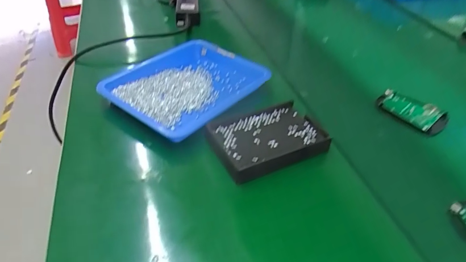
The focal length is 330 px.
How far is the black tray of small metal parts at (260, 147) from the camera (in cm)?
42.0
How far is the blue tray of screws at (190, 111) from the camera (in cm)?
50.7
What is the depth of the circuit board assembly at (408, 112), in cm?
49.4
